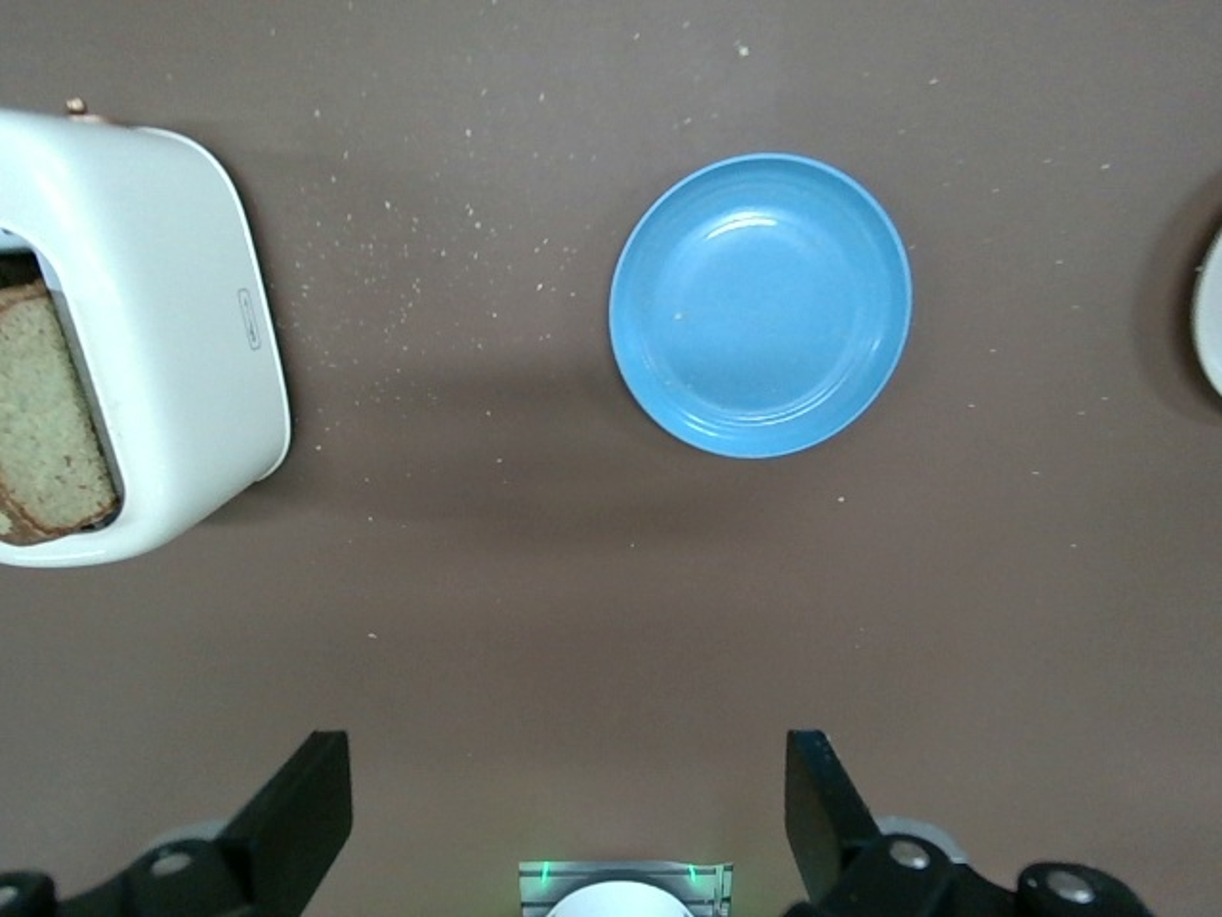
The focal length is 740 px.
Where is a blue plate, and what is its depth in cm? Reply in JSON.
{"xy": [760, 291], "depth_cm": 49.8}
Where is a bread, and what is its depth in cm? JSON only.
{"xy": [58, 486], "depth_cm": 33.6}
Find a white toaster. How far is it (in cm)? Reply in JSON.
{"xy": [128, 214], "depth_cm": 35.7}
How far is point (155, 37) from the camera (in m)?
0.448
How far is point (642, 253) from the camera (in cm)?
48.1
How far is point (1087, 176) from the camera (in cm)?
48.2
